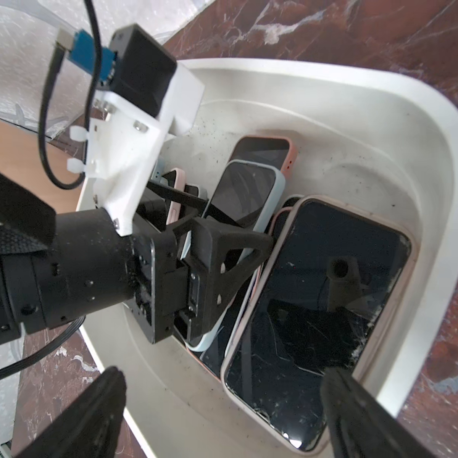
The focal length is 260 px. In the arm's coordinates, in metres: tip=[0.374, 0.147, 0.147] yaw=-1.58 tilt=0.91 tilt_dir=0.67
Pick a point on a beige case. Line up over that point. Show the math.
Beige case: pixel (392, 302)
Going straight down, the gripper lands at: (319, 337)
Error right in the picture: about 0.043 m
Error up in the picture: about 0.022 m
Picture right, in the arm's axes = (cos(yaw), sin(yaw)) = (cos(-1.58), sin(-1.58)) = (-0.009, -1.000)
Picture up, in the arm's axes = (-sin(yaw), cos(yaw)) = (1.000, -0.009)
Move = error right * picture right + error up * picture up = 0.043 * (-0.009, -1.000) + 0.022 * (1.000, -0.009) = (0.022, -0.043) m
New position = tip + move = (0.374, 0.147) + (0.022, -0.043) = (0.396, 0.104) m
Distance to move = sqrt(0.022^2 + (-0.043)^2) = 0.048 m
Lined up before moving (within 0.02 m)? 0.048 >= 0.02, so no
